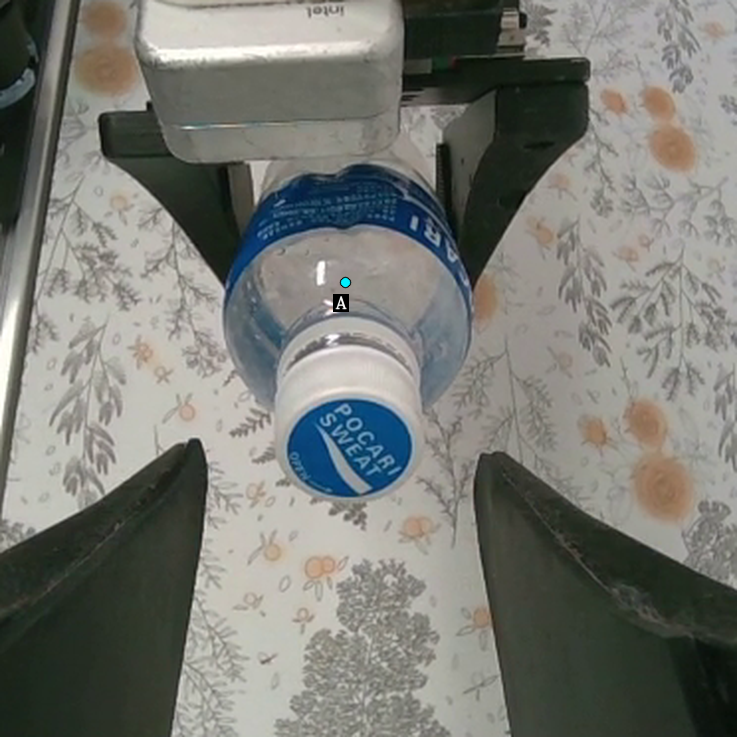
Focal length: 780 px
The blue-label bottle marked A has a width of 6.1 cm.
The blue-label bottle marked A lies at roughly 17.7 cm from the camera.
